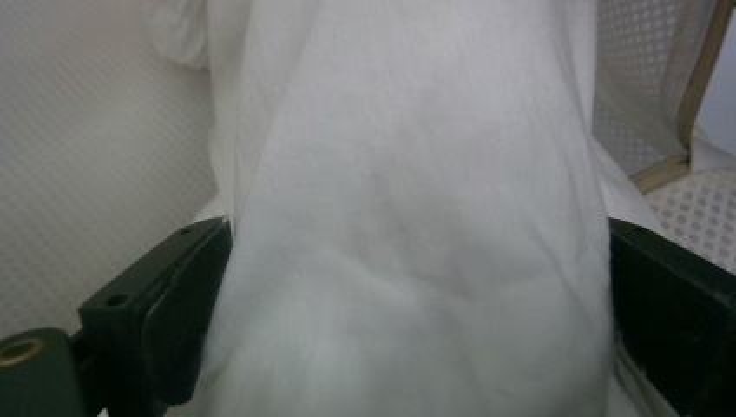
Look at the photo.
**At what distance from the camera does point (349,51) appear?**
76 millimetres

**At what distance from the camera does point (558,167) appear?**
77 millimetres

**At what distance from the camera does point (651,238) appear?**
77 millimetres

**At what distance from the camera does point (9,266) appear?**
136 millimetres

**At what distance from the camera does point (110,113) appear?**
174 millimetres

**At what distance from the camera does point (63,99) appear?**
175 millimetres

